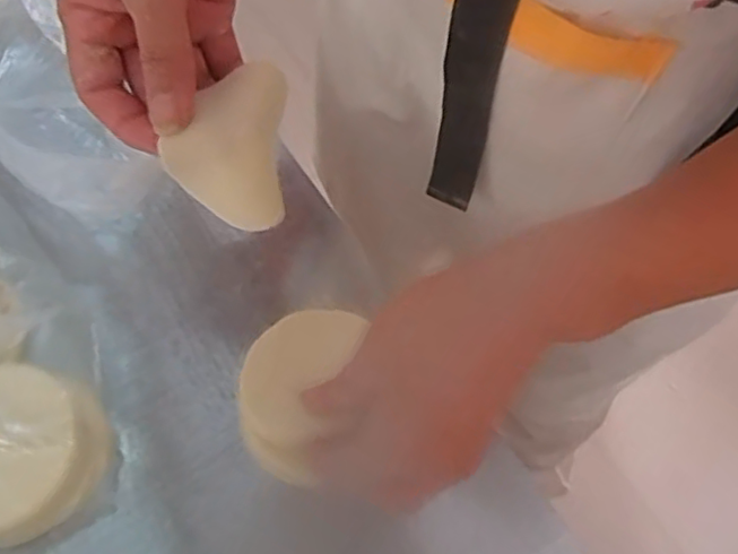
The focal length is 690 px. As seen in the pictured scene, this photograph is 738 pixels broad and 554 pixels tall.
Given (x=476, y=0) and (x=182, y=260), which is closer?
(x=476, y=0)

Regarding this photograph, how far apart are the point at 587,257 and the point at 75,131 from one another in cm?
38.5

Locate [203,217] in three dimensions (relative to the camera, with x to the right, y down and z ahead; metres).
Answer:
(-0.117, -0.042, 0.482)

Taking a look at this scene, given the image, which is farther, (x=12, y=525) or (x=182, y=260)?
(x=182, y=260)

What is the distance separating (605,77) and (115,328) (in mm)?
328

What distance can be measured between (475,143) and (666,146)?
106mm

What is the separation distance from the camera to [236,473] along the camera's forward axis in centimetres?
41.1

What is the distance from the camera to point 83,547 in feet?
1.278

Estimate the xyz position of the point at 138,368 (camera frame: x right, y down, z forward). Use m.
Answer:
(-0.147, 0.058, 0.434)

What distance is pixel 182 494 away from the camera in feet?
1.333

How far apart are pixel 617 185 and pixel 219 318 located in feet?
0.855

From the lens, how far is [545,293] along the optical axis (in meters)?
0.300

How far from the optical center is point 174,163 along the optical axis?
31.8cm

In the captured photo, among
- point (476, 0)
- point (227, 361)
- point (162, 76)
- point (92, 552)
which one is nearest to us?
point (162, 76)

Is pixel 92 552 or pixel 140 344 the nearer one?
pixel 92 552

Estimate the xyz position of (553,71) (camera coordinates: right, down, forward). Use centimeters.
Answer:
(9.5, -10.6, 35.5)

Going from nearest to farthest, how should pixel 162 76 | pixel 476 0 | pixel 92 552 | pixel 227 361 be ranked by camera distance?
pixel 162 76 < pixel 476 0 < pixel 92 552 < pixel 227 361

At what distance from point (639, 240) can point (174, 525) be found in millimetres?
295

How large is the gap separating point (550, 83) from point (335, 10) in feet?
0.761

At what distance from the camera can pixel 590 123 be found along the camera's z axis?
1.231ft

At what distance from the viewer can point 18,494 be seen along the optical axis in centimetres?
35.8

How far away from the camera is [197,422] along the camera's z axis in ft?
1.388

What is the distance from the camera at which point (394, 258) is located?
1.986 ft
